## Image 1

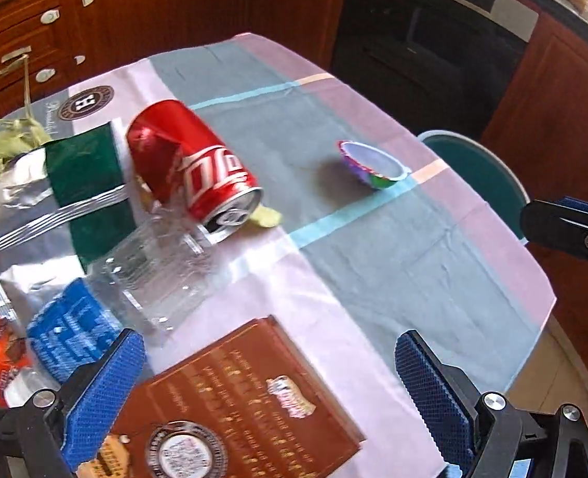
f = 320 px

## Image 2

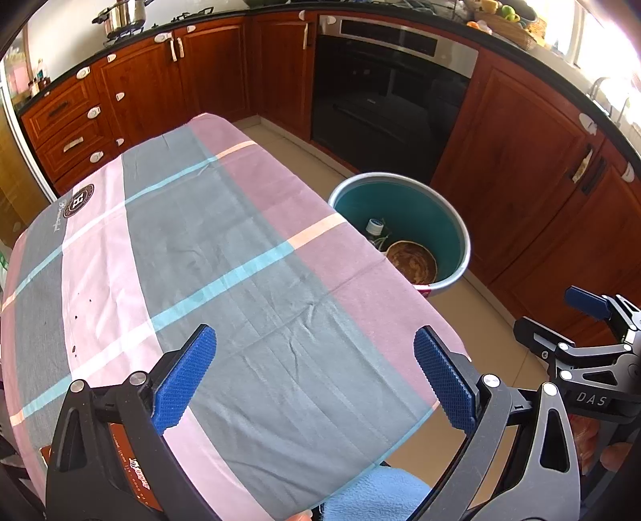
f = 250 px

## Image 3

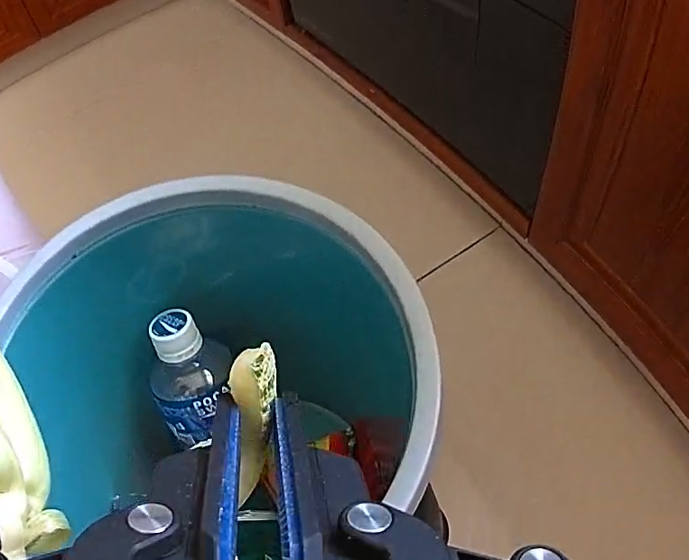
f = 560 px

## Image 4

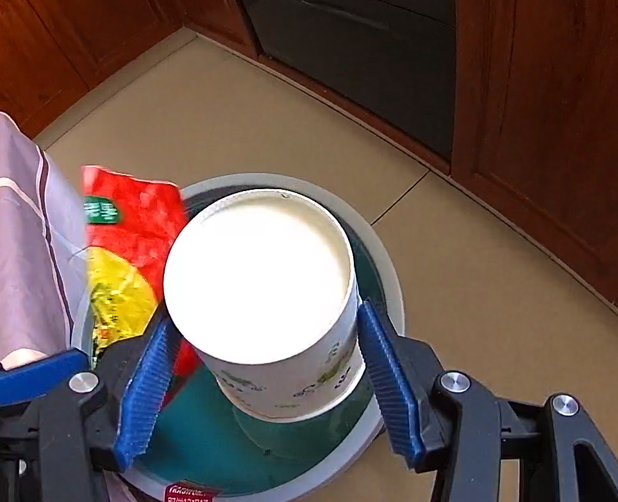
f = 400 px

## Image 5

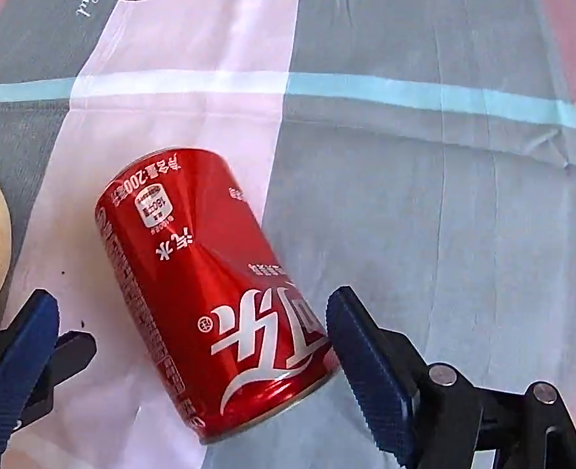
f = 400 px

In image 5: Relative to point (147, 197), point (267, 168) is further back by 59 mm.
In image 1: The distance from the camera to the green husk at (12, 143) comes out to 174 mm.
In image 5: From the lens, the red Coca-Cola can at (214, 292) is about 110 mm away.
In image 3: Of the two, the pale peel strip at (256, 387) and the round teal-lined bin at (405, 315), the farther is the round teal-lined bin.
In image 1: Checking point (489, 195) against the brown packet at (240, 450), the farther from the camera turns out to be point (489, 195).
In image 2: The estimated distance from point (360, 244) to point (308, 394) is 153 mm.
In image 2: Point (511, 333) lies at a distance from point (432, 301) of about 385 mm.
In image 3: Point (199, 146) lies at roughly 955 mm from the camera.
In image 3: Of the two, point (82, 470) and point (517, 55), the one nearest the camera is point (82, 470).
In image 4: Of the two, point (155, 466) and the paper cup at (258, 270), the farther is point (155, 466).
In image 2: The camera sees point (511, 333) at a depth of 678 mm.
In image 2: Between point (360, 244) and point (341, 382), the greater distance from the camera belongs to point (360, 244).
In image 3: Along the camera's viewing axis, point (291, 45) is 1094 mm out.
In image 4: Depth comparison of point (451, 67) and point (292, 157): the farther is point (292, 157).
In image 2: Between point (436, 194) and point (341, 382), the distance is 359 mm.
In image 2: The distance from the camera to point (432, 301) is 755 mm.
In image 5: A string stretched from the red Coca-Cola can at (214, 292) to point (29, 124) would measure 194 mm.
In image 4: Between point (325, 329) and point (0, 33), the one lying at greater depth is point (0, 33).
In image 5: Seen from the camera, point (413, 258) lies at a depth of 159 mm.
